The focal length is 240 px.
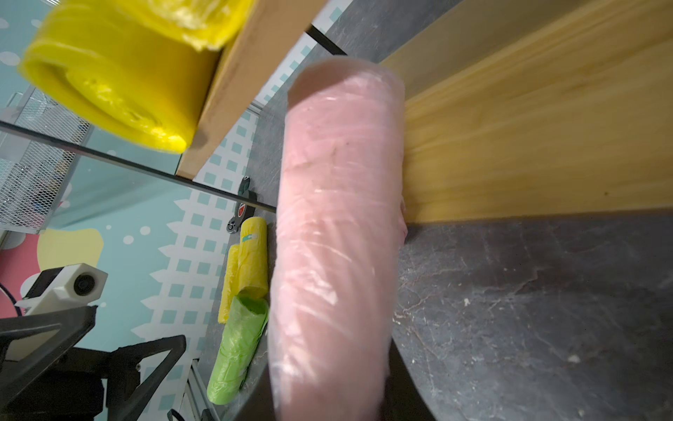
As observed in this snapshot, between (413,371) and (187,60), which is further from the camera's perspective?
(413,371)

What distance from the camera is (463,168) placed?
0.177m

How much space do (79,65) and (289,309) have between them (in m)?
0.099

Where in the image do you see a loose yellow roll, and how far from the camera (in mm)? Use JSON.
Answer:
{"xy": [253, 255], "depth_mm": 402}

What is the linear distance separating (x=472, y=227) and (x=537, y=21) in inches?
5.50

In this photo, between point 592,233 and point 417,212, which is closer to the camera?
point 592,233

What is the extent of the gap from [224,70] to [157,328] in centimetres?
72.8

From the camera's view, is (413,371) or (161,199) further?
(161,199)

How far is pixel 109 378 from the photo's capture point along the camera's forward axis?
23.2 cm

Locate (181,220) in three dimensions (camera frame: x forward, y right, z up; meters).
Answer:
(0.649, -0.413, -0.043)

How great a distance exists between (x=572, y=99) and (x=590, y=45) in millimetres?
31

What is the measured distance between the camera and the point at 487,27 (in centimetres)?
19.3

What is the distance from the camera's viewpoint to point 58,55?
0.243 ft

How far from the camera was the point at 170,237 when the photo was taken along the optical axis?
62.8cm

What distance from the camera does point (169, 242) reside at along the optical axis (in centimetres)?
62.5

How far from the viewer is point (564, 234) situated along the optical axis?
13.1cm

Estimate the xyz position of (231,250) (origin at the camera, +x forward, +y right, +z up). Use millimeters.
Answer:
(458, -194, -84)

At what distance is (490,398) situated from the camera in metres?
0.137
